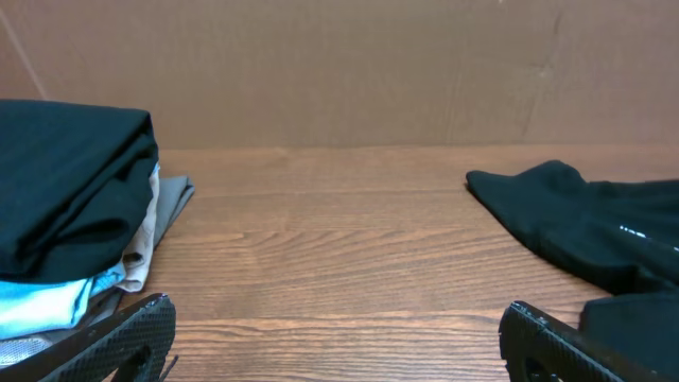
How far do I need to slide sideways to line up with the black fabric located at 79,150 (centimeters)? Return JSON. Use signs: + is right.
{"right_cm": -24.0}

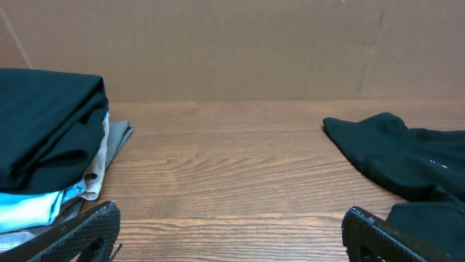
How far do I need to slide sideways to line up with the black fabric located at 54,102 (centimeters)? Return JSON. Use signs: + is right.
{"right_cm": -24.0}

